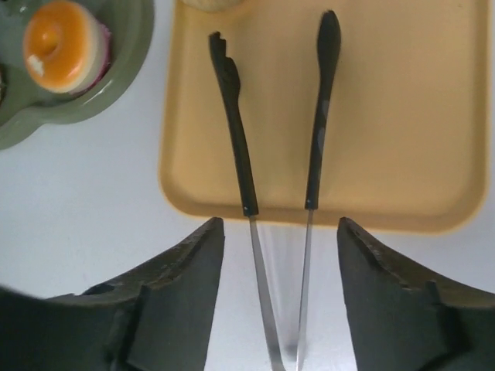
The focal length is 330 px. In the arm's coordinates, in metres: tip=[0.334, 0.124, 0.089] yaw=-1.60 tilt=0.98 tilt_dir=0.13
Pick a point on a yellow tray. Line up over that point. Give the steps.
Yellow tray: at (417, 117)
Where the gripper would land: (308, 218)
Error right in the picture ~ 0.072 m
Error up in the picture ~ 0.067 m
Picture right, in the arm's axes = (cos(yaw), sin(yaw)) = (cos(-1.60), sin(-1.60)) = (-0.029, -1.000)
Picture up, in the arm's axes = (-sin(yaw), cos(yaw)) = (1.000, -0.029)
Move = error right * picture right + error up * picture up = 0.072 * (-0.029, -1.000) + 0.067 * (1.000, -0.029) = (0.065, -0.074) m
Goal = tip + move = (0.334, 0.124) + (0.065, -0.074) = (0.399, 0.050) m
Length of the move = sqrt(0.065**2 + (-0.074)**2) = 0.098 m
Lined up already (within 0.02 m)? 0.098 >= 0.02, so no
